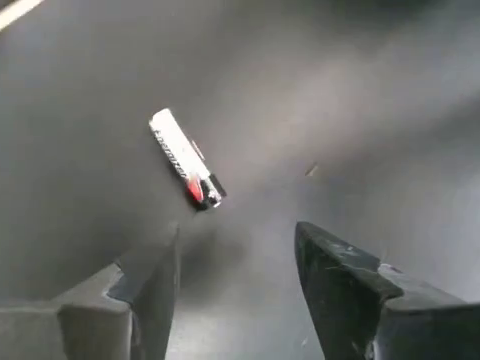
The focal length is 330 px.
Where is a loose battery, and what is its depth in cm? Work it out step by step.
Position in the image: (186, 173)
Edge pixels: (158, 112), (215, 206)
Apparent size = √((215 - 158)² + (206 - 112)²) = 110 px
Actual size ≈ 5.5 cm
Distance = focal length × actual size / apparent size = 330 × 5.5 / 110 = 16.5 cm
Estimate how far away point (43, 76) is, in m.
0.162
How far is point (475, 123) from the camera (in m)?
0.225
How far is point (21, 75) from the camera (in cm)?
15.9
